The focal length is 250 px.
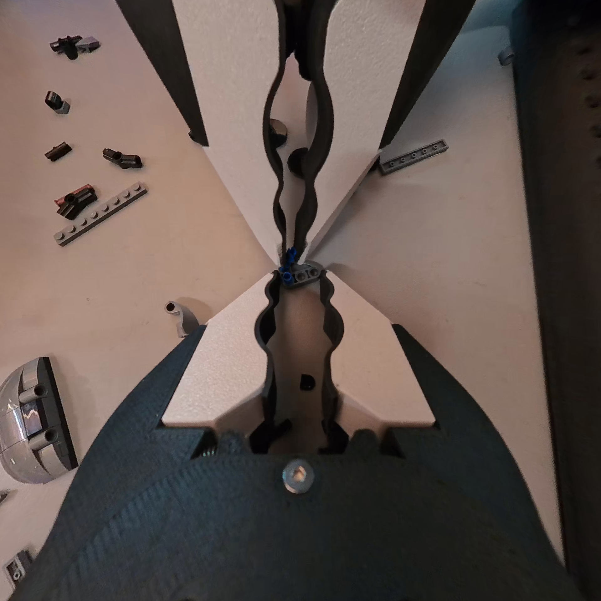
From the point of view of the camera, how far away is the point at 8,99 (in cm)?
19.2

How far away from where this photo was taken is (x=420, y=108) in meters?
0.180

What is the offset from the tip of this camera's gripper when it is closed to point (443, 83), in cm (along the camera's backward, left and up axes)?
(-3.2, -10.4, 14.3)

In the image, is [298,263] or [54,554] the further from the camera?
[298,263]

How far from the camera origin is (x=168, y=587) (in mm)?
37

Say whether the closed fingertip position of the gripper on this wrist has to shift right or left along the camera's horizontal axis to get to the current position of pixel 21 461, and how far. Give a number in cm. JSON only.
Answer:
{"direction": "left", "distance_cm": 14.1}

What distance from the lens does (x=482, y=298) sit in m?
0.149

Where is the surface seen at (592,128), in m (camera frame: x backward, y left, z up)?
(-0.148, -0.172, 0.101)

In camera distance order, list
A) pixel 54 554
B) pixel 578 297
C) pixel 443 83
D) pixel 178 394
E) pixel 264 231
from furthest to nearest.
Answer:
pixel 443 83 > pixel 578 297 > pixel 264 231 > pixel 178 394 > pixel 54 554

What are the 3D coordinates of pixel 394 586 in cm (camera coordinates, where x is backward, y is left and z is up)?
(-3.7, -1.4, -4.2)

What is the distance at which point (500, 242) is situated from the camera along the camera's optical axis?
0.156 metres

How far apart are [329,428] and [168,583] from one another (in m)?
0.106

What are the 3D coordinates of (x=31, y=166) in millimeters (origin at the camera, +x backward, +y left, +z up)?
(-178, 190, 94)

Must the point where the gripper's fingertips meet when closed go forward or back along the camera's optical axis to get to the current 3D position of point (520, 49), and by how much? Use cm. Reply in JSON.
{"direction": "forward", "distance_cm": 2.7}

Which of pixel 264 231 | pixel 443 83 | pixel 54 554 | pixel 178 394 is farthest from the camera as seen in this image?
pixel 443 83

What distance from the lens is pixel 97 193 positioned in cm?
17.2

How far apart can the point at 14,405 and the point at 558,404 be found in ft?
0.927

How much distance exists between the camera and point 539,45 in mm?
170

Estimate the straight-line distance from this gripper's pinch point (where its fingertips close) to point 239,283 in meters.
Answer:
0.038

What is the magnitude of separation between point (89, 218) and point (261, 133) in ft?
0.489

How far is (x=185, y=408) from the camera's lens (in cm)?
6.5

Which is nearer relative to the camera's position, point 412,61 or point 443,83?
point 412,61

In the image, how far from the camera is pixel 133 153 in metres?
0.178

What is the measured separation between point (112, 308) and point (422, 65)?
0.609ft

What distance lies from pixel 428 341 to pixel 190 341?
0.126 meters

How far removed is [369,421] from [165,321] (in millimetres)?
134
